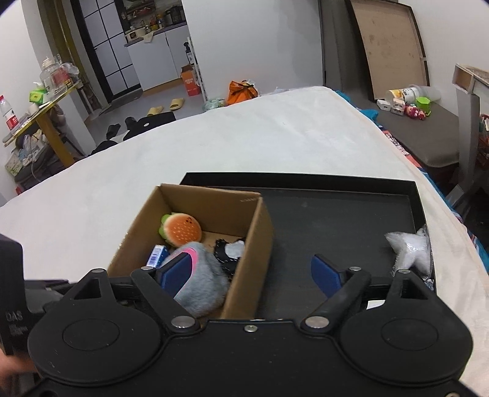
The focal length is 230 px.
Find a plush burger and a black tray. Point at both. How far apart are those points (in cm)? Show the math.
Plush burger: pixel (182, 231), depth ≈ 30.0 cm
Black tray: pixel (336, 232), depth ≈ 31.4 cm
Gap in the image plane ≈ 21.9 cm
Depth gap = 31.4 - 30.0 = 1.4 cm
Straight-line distance = √(gap in the image plane² + depth gap²) = √(21.9² + 1.4²) = 21.9 cm
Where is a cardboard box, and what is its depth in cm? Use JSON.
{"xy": [260, 241], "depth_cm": 24.2}
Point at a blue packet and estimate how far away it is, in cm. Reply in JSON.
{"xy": [157, 255], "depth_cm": 26.4}
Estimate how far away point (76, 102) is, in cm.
208.3
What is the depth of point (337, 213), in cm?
33.3
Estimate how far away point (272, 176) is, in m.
0.37
